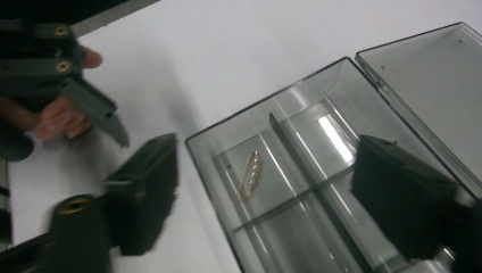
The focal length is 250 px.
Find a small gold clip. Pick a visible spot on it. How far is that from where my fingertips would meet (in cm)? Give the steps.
Where the fingertips would meet: pixel (260, 150), depth ≈ 11.2 cm
Small gold clip: pixel (250, 175), depth ≈ 18.6 cm
Forward = object depth - fingertip depth = 18.6 - 11.2 = 7.4 cm
Right of the fingertips ≈ -0.1 cm
Down from the fingertips ≈ 2.3 cm
Distance = √(forward² + right² + down²) = √(7.4² + (-0.1)² + 2.3²) = 7.7 cm
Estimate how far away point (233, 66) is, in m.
0.23
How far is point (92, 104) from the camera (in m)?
0.12
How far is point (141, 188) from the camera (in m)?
0.06
